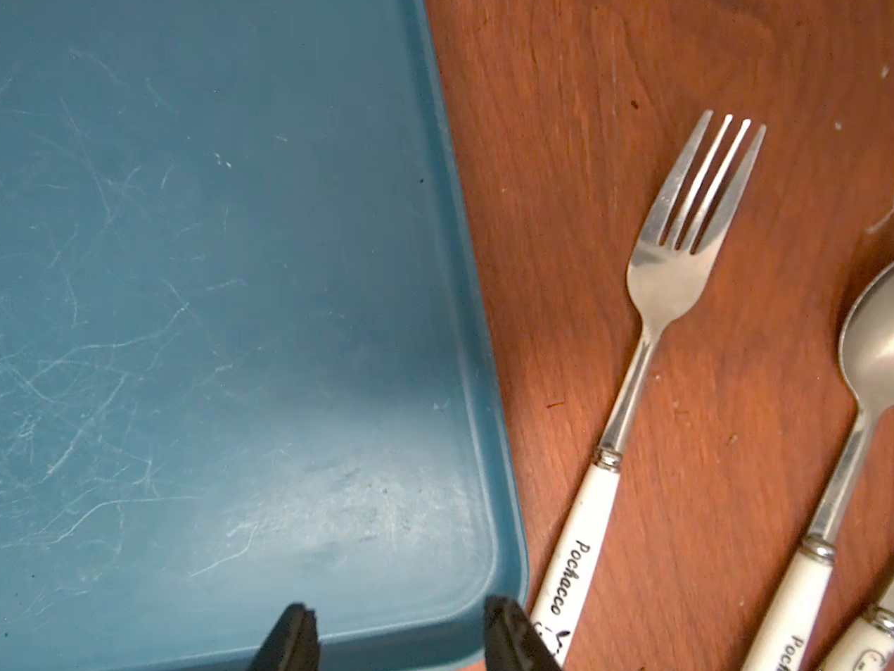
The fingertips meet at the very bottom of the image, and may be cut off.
Q: sideways + vertical offset from gripper axis to the scratched blue tray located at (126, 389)
A rough figure will do. Tell me briefly.
A: About 10cm left and 1cm up.
Q: What's the distance from my viewpoint to the scratched blue tray? A rough figure will do. Answer in a sentence.
A: That's 16cm.
